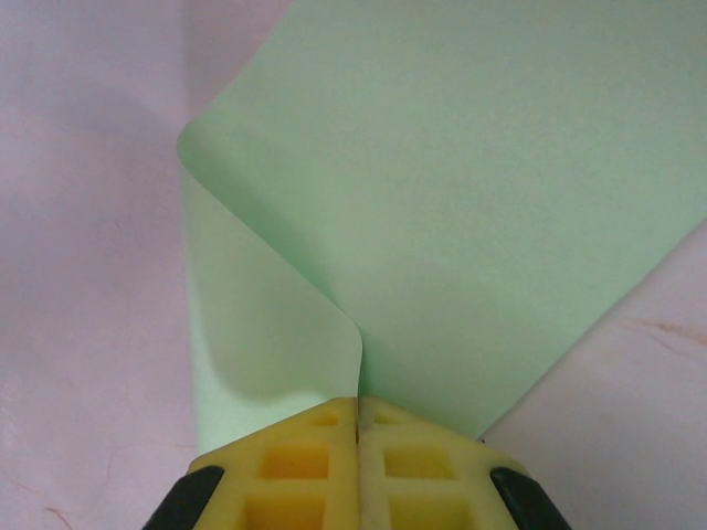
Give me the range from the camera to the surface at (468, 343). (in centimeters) Around 8.6 cm.
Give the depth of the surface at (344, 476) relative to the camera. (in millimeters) Around 62 mm.
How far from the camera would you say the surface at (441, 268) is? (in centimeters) Around 8.8 cm.
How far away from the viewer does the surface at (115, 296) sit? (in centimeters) Around 13.6 cm.
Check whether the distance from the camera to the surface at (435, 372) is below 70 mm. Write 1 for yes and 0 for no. 0
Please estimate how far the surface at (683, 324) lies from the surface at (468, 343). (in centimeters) Around 3.5 cm.
